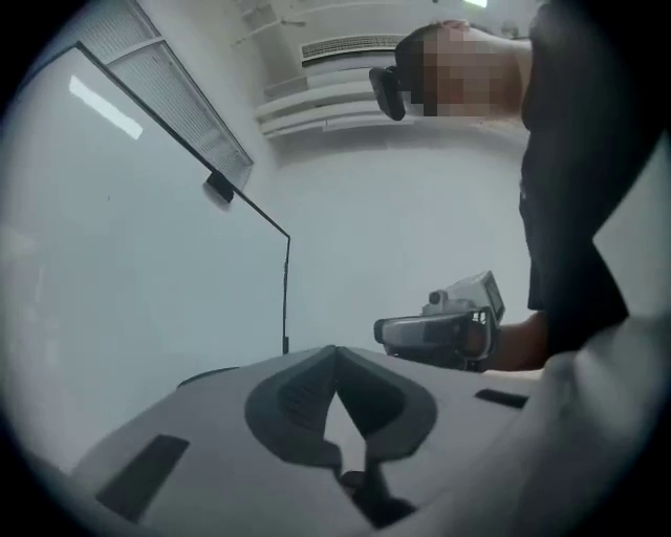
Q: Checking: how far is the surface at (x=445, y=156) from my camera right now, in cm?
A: Approx. 108.5cm.
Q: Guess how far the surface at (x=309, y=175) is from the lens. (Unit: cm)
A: Approx. 127.9cm.
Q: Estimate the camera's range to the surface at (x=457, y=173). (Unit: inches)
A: Approx. 40.2in.
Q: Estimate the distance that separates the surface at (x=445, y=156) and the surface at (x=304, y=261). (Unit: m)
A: Approx. 1.540m.
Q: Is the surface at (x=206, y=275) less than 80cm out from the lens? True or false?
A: True.
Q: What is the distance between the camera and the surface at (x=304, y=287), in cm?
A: Approx. 100.2cm.
